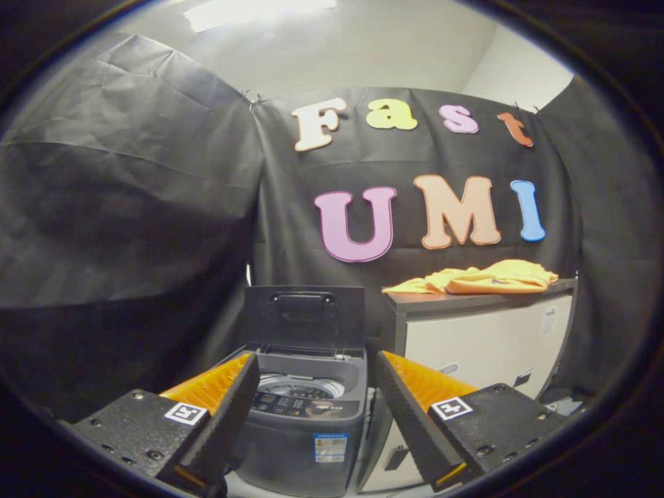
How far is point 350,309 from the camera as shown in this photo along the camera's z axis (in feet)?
2.031

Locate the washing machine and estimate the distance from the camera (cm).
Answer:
[304, 421], 31.4 cm

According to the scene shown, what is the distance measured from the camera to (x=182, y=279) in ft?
1.775

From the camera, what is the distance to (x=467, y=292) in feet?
1.001

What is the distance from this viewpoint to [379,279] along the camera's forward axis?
0.843 m

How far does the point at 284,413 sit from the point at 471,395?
1.375ft

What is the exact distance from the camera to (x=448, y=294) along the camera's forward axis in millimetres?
334

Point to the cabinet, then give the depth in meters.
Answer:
(487, 334), 0.276 meters

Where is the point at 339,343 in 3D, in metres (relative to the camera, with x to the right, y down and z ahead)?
(0.025, 0.311, 0.626)

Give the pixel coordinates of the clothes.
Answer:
(480,278)

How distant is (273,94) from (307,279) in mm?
1112

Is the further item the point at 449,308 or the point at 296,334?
the point at 296,334

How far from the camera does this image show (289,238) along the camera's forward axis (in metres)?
0.895

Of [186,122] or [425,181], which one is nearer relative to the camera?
[186,122]

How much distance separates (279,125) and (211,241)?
0.689 meters

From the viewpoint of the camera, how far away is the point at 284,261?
888 millimetres

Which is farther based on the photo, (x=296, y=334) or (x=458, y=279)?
(x=296, y=334)

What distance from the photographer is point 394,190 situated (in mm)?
816

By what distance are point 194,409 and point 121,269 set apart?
20.12 inches

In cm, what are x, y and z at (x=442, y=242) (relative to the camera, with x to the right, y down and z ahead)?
(39.9, -3.0, 78.0)
